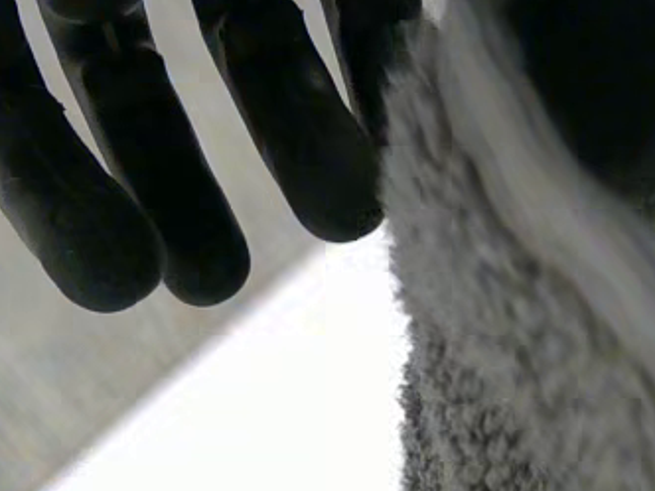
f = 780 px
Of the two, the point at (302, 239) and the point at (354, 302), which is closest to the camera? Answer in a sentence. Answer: Comparing how far the point at (302, 239) and the point at (354, 302) are from the camera, the nearer is the point at (354, 302).
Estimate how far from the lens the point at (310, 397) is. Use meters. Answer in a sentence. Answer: The photo places the point at (310, 397) at a depth of 0.55 m.
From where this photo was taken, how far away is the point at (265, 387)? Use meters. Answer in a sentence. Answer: Along the camera's viewing axis, the point at (265, 387) is 0.59 m out.
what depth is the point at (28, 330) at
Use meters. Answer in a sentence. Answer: Along the camera's viewing axis, the point at (28, 330) is 0.65 m out.
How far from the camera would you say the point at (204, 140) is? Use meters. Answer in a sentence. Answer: The point at (204, 140) appears at a camera distance of 0.66 m.
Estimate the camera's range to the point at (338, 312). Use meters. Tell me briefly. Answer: The depth of the point at (338, 312) is 0.61 m.
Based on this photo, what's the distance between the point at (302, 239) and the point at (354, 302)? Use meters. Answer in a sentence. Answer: A straight line from the point at (302, 239) to the point at (354, 302) would be 0.12 m long.
